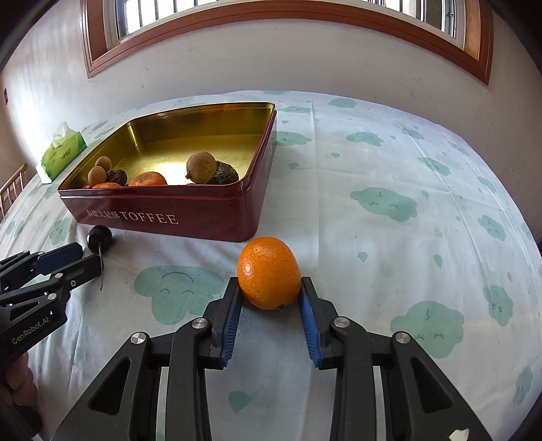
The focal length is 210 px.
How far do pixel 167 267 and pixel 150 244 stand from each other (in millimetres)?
31

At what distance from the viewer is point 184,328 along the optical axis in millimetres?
72

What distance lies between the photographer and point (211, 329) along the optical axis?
0.07 metres

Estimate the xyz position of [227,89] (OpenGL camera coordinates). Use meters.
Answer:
(-0.132, 0.441, -0.534)

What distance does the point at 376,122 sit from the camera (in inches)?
12.62

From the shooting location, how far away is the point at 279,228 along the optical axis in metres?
0.16

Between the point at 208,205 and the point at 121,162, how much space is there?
241 mm

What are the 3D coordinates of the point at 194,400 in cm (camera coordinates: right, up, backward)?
(-2.1, -4.7, -4.0)

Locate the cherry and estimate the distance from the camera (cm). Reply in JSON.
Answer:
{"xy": [100, 237], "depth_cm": 14.2}

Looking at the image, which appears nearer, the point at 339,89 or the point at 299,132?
the point at 299,132

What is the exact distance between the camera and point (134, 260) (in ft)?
0.47

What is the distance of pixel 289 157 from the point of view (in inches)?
8.89

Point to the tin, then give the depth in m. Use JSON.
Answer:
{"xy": [203, 217], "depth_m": 0.137}

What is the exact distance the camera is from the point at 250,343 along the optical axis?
0.11 meters

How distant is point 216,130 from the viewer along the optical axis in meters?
0.26

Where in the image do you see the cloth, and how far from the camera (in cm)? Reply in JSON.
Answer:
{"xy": [406, 203], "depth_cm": 17.8}

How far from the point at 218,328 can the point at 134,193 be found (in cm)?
11.4

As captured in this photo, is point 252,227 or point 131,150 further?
point 131,150

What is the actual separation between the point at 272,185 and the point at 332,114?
0.803 ft
